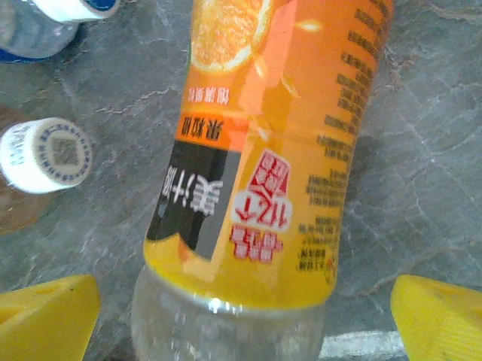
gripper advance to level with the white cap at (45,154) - 3.7cm
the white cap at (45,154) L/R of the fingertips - Left
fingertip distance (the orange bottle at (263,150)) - 4.8cm
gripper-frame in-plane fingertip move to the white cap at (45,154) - Left: 7.7cm, up: 3.1cm
